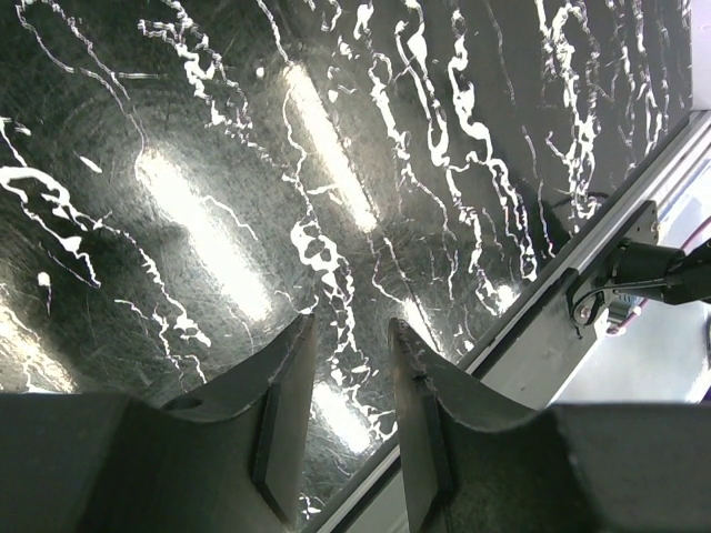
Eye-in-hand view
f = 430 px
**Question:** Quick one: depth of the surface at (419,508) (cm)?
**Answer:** 7 centimeters

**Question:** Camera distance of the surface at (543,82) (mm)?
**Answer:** 388 millimeters

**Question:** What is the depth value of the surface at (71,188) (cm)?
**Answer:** 20 centimeters

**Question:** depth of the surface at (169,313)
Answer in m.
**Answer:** 0.24 meters

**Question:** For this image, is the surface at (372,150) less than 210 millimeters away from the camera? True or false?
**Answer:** false

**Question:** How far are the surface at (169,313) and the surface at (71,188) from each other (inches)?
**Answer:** 3 inches

